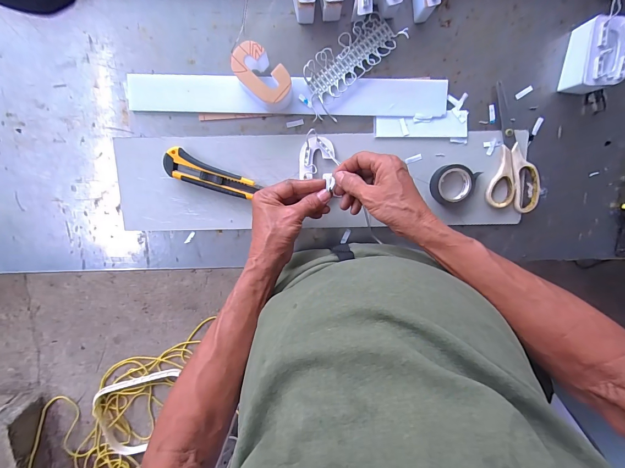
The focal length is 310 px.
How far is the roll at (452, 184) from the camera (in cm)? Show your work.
Endpoints: (429, 184), (475, 184)
True size ≈ 6.8 cm
Apparent size = 475 − 429 = 46 px
Depth = focal length × true size / apparent size = 310 × 6.8 / 46 = 45.8 cm
